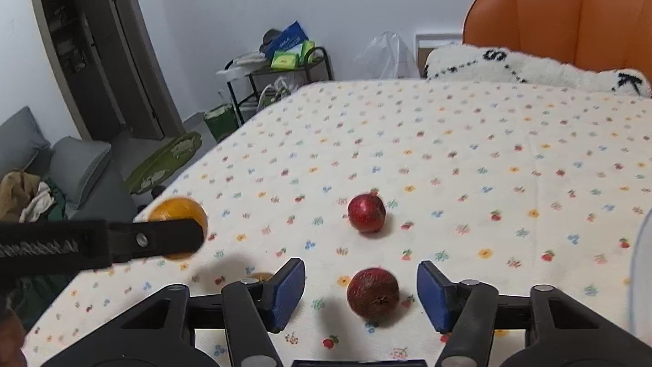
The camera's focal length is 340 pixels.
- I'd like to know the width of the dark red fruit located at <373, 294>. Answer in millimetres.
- 25 millimeters
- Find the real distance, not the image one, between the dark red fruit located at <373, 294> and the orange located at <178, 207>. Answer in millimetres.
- 115 millimeters
